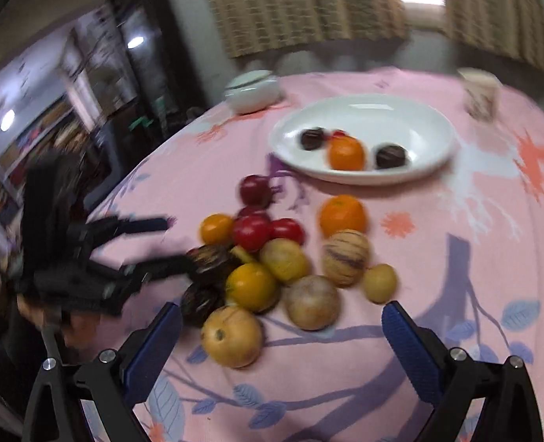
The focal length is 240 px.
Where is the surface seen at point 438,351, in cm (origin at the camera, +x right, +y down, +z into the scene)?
(5.7, 4.5, 6.0)

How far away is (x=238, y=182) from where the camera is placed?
331mm

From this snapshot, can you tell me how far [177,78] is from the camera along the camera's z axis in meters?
1.241

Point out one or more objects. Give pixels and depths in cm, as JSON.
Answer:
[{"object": "tan fruit", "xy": [232, 336], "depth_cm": 14.7}, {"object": "white oval plate", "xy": [412, 116], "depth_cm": 30.5}]

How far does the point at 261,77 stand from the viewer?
0.490 meters

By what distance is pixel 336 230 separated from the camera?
0.194 m

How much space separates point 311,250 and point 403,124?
0.847 ft

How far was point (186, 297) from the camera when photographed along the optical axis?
195mm

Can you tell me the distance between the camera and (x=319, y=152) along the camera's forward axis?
0.312 meters

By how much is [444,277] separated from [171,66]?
161.6cm

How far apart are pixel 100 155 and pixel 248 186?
3.546 meters

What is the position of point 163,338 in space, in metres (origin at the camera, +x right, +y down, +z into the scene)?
(-0.046, 0.048, 0.084)

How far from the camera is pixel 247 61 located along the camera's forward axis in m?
1.150

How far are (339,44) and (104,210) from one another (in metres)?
1.093

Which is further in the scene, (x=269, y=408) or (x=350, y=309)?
(x=350, y=309)

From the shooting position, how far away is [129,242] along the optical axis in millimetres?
317

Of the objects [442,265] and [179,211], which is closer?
[442,265]

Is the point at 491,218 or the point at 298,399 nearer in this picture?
the point at 298,399
